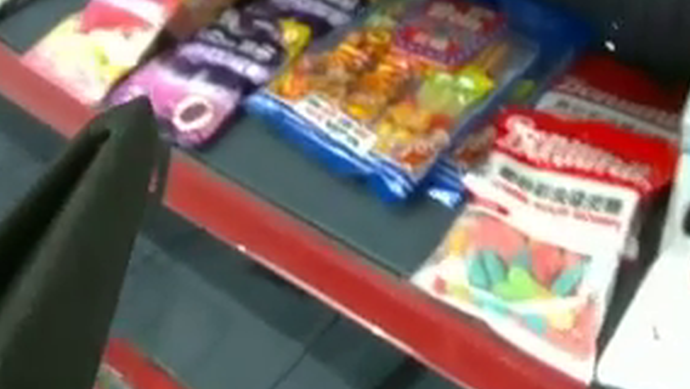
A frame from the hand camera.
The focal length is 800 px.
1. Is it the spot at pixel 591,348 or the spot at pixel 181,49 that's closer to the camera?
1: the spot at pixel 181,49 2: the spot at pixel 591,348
2: the spot at pixel 591,348
